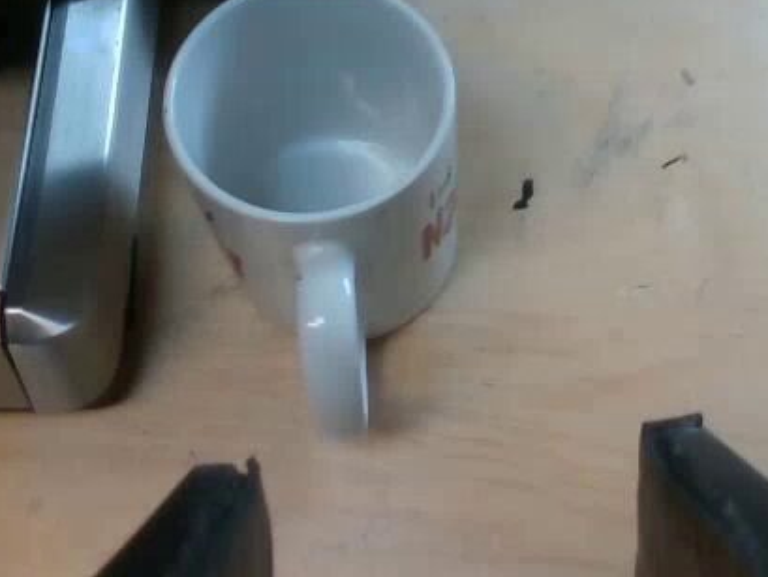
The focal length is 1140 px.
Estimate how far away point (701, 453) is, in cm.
10.9
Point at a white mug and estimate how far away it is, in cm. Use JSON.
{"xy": [312, 89], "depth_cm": 37.7}
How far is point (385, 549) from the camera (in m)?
0.36
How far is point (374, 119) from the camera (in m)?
0.39
